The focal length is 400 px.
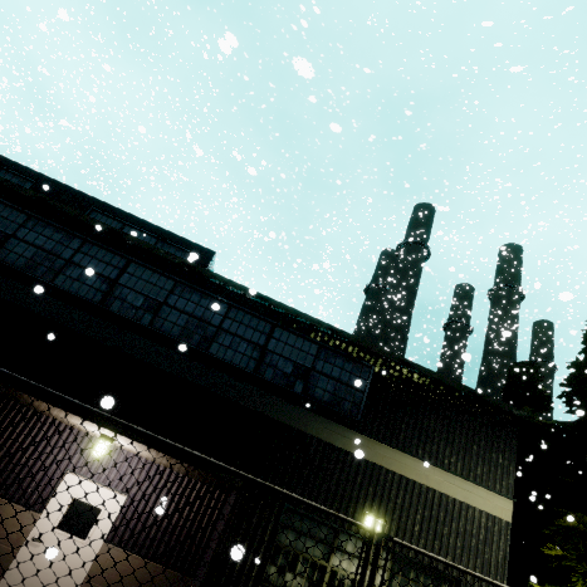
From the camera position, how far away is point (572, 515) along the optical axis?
11.1 meters

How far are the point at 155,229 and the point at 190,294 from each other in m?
5.17

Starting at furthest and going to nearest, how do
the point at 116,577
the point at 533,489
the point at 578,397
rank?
the point at 578,397 > the point at 533,489 > the point at 116,577

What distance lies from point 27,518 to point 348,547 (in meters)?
6.97

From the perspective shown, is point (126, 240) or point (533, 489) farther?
point (533, 489)

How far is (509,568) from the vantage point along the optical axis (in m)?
15.9

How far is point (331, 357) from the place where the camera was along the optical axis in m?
9.92

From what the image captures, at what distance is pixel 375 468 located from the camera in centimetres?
866

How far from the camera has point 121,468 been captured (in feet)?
30.2

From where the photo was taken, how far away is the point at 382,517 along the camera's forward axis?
8180 mm

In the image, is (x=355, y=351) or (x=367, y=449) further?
(x=355, y=351)

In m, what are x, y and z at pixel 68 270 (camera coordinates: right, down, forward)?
(-5.30, -0.49, 9.42)

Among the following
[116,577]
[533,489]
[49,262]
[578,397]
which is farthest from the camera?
[578,397]

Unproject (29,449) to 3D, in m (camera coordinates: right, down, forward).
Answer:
(-6.15, 3.65, 8.95)

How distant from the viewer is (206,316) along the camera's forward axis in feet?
31.8

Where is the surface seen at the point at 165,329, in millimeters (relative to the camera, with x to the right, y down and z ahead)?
(-2995, 886, 9255)

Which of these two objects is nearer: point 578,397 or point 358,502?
point 358,502

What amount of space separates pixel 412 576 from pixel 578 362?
1774cm

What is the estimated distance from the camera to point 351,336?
32.9 ft

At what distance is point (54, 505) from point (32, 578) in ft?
4.58

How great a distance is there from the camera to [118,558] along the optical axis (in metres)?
8.30

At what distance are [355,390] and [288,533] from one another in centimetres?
350

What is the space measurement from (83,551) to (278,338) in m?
6.36
